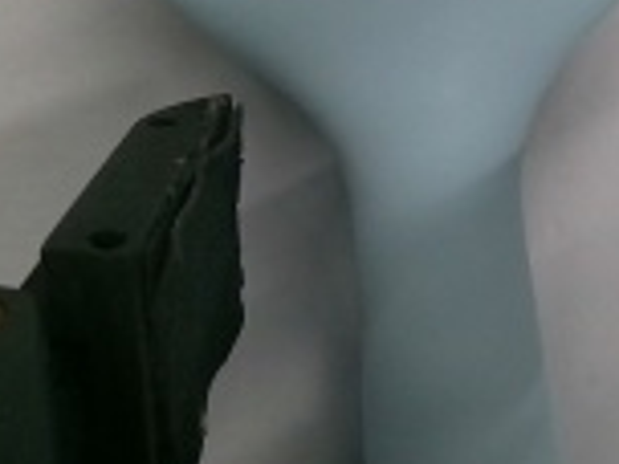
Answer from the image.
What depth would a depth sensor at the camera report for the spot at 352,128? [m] 0.10 m.
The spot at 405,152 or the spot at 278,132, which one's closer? The spot at 405,152.
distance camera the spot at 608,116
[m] 0.13 m.
